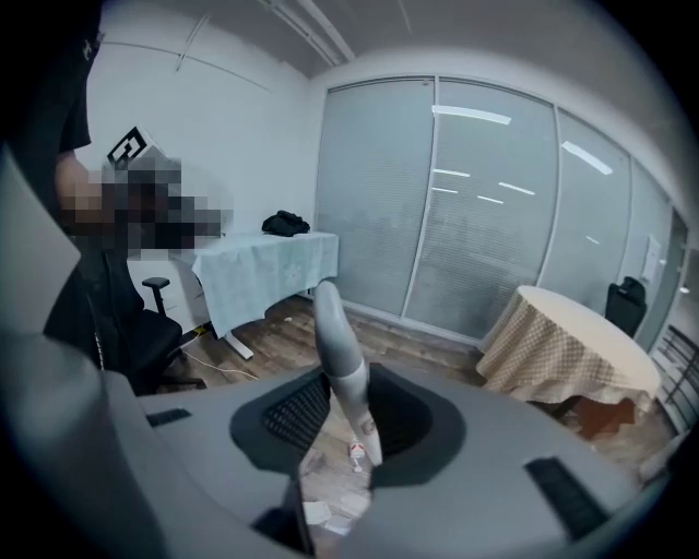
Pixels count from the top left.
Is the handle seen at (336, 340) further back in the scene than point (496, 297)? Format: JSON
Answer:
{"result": false}
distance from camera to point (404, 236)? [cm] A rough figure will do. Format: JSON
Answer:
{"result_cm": 134}
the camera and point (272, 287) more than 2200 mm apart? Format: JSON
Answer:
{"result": false}
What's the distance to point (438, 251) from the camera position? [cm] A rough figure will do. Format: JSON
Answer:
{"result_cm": 126}
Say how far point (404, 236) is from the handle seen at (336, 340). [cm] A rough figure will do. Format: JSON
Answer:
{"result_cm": 141}
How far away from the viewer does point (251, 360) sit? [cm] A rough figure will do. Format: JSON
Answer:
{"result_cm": 96}
